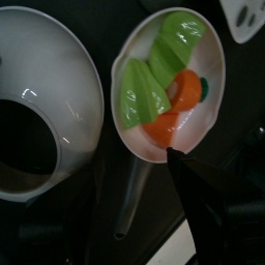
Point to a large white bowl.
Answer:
(46,104)

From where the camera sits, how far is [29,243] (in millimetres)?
68

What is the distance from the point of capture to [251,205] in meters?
0.072

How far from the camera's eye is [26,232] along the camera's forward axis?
0.068 meters

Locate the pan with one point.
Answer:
(166,84)

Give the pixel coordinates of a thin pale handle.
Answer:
(132, 198)
